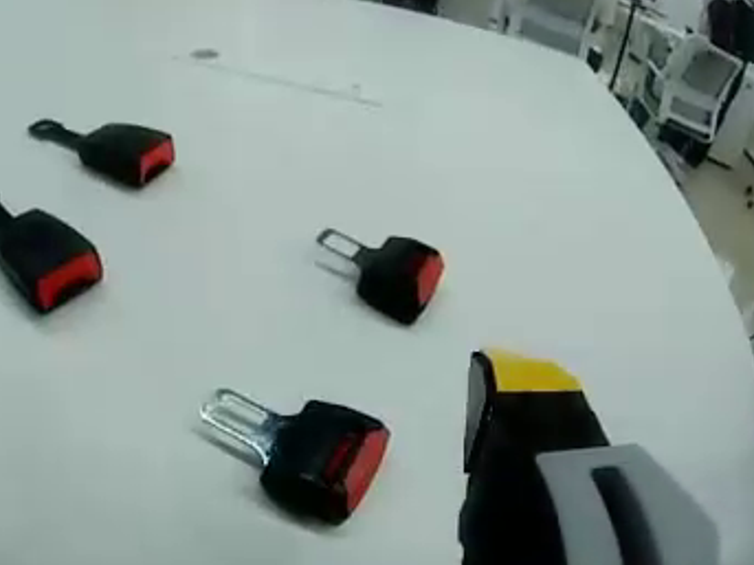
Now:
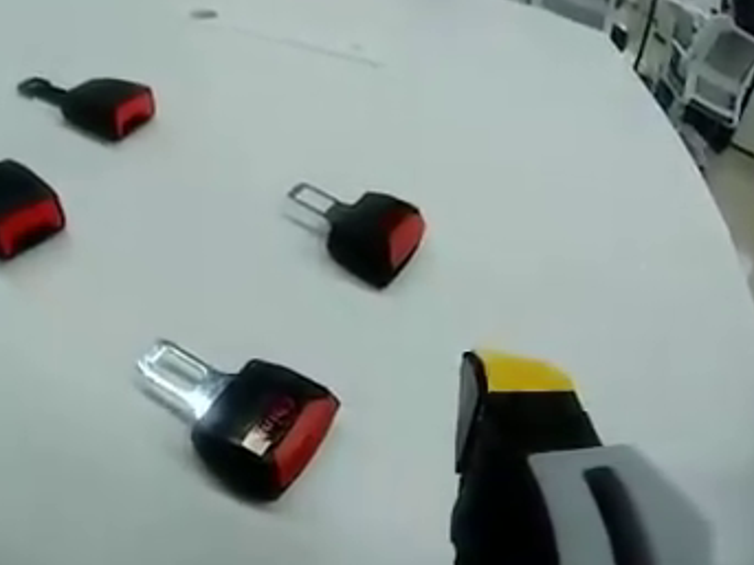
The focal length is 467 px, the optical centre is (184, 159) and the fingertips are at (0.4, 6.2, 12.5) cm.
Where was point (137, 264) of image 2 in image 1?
[180, 315]
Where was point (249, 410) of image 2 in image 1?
[316, 447]
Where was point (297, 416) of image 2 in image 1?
[359, 448]
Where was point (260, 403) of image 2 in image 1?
[326, 440]
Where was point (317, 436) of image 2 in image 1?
[374, 465]
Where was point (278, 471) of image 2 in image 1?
[346, 500]
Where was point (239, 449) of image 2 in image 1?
[310, 483]
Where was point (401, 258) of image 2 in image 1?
[426, 297]
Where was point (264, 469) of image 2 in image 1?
[336, 499]
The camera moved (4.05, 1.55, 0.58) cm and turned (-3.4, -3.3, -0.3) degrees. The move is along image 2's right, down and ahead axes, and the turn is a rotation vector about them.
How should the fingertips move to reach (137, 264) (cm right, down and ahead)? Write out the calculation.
Same point in image 1: (180, 315)
Lens distortion: small
With the camera's turn undone = (180, 315) rotated by (3.4, 3.3, 0.3) degrees = (206, 285)
Parallax in x = 206 − 137 = 69 px
Pixels from centre = 206 − 184 = 22 px
Depth = (focal length × move right − pixels from centre × move ahead) / parallax = (467 × 4.05 − 22 × 0.58) / 69 = (1891.35 − 12.76) / 69 = 1878.59 / 69 = 27.2 cm
Right of the camera ≈ -2.8 cm
Down from the camera ≈ 6.3 cm
From the fingertips = (right, down, depth) − fingertips = (-2.8, 6.3, 27.2) − (0.4, 6.2, 12.5) = (-3.2, 0.1, 14.7) cm
Would closing now pinch that exact spot? no
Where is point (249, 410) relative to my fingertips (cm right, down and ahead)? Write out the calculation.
Same point in image 1: (316, 447)
Lens distortion: too large to triangulate
Estimated depth ≈ 16.7 cm
Right of the camera ≈ 2.6 cm
Down from the camera ≈ 10.1 cm
From the fingertips = (right, down, depth) − fingertips = (2.6, 10.1, 16.7) − (0.4, 6.2, 12.5) = (2.2, 3.9, 4.2) cm
Would closing now pinch that exact spot? no
